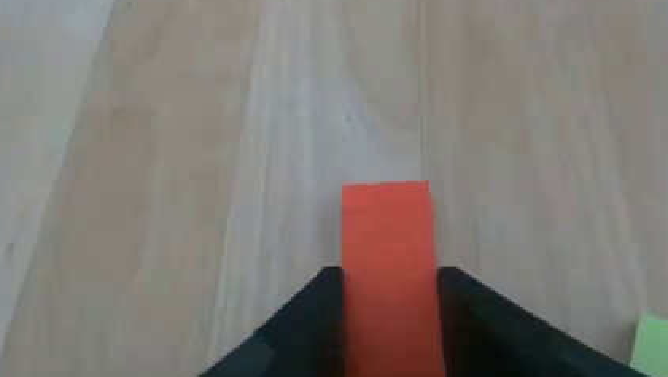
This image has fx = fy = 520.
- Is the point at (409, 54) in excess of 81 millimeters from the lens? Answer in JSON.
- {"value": true}
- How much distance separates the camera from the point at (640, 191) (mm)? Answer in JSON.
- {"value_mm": 110}
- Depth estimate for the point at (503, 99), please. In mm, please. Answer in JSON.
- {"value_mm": 124}
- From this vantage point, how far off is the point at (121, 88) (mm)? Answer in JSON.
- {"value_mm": 137}
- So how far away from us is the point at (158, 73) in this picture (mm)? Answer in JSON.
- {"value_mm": 138}
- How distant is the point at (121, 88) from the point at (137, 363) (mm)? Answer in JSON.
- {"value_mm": 72}
